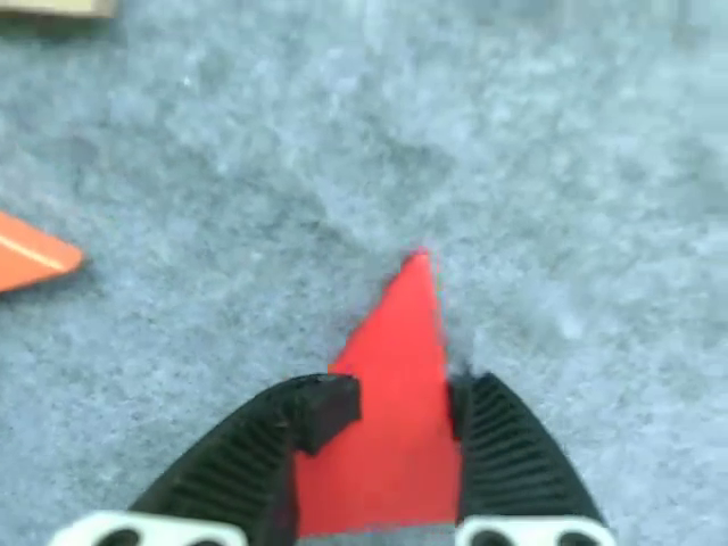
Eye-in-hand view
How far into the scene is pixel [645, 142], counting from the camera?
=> 10.0 centimetres
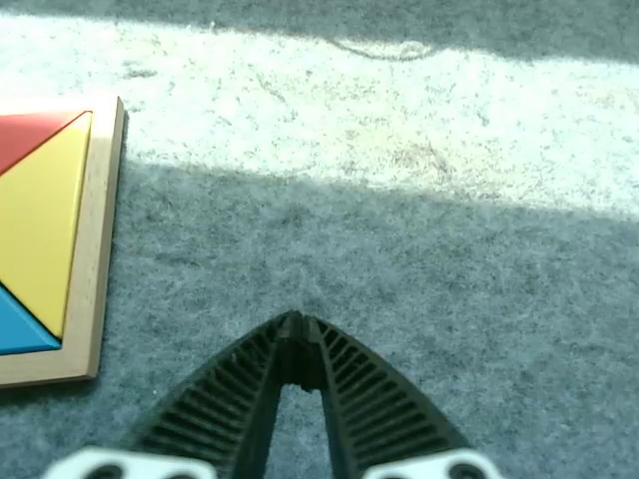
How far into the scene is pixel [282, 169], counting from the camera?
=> 19.3 centimetres
